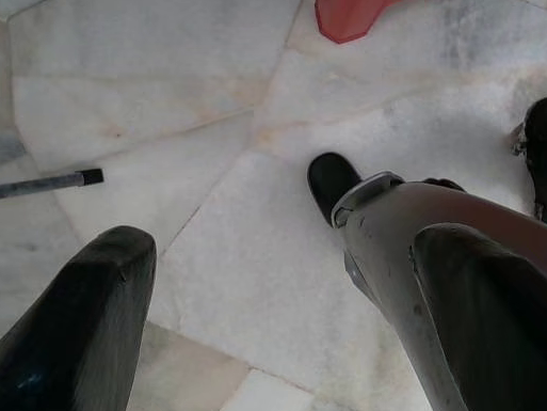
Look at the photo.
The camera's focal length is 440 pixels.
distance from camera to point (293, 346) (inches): 25.8
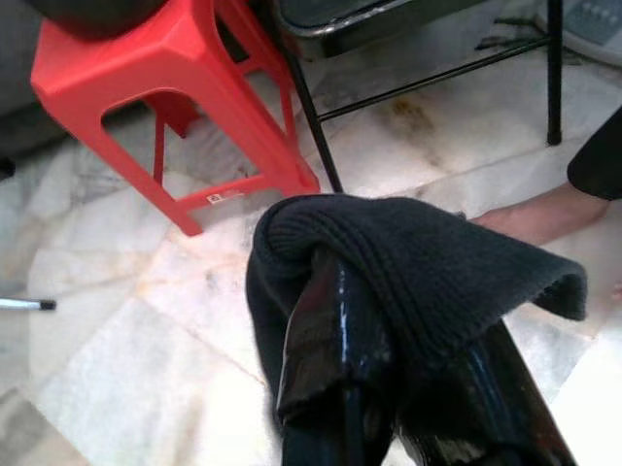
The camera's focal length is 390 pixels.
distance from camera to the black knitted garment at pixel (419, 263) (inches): 2.4
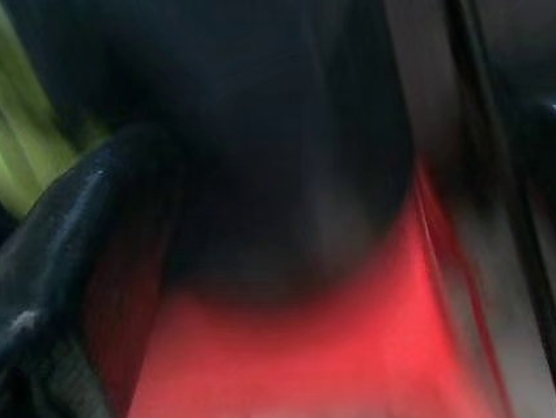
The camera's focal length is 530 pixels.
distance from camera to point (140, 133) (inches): 3.4
